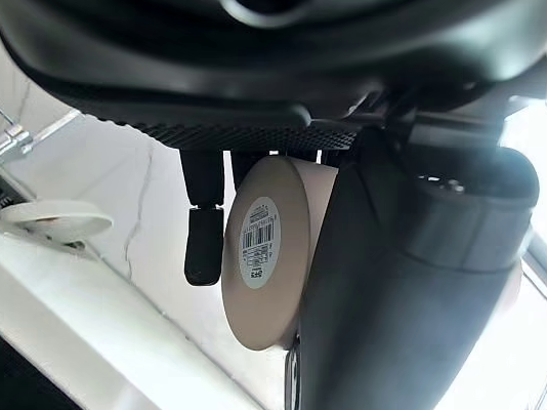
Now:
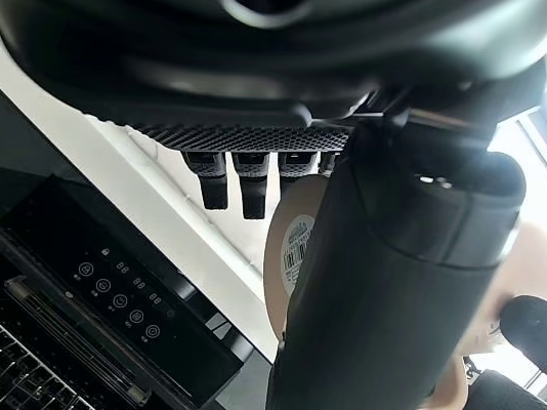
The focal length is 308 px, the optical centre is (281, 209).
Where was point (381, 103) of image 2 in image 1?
on the gripper
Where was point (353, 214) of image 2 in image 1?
on the gripper
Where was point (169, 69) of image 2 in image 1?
on the gripper
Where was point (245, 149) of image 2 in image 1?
on the gripper
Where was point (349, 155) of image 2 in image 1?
on the gripper
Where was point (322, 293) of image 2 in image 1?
on the gripper
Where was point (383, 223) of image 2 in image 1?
on the gripper
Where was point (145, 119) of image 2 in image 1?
on the gripper
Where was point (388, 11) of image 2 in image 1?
on the gripper
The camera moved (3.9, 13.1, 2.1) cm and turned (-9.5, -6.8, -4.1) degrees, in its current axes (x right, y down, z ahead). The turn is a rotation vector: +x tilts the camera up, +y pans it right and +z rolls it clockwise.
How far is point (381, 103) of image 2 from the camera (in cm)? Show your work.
Same point in image 1: it moves with the camera, so can't triangulate
Depth by eye ≈ 6.1 cm
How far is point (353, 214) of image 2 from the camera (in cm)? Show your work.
Same point in image 1: it moves with the camera, so can't triangulate
Depth by eye ≈ 6.5 cm
